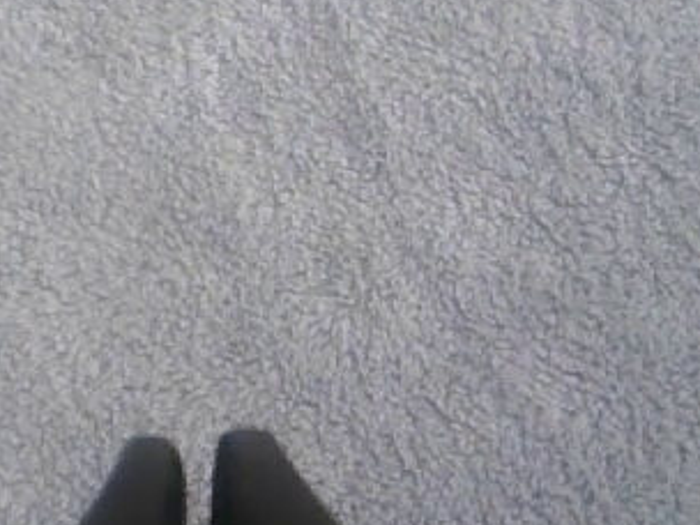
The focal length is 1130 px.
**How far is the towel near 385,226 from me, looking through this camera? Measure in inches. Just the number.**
10.0

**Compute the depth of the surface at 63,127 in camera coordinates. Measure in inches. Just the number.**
9.8

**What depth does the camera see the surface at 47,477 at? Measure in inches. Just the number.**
9.1

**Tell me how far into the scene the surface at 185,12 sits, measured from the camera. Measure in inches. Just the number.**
10.1

